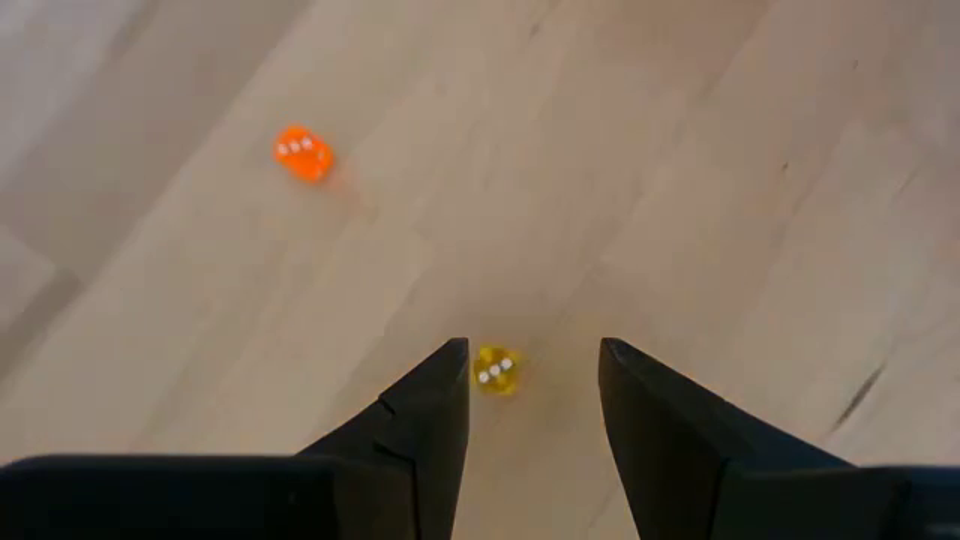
(1) If the arm must stay on the far side of the tiny orange die at (x=302, y=153) from the tiny yellow die at (x=498, y=369), which side of the tiny orange die at (x=302, y=153) should it be on, right or left?
Options: left | right
Solution: left
(2) Filling the blank in 'the tiny orange die at (x=302, y=153) is to the ___ of the tiny yellow die at (x=498, y=369)', which word makes it true, right or left?
Options: left | right
Solution: left
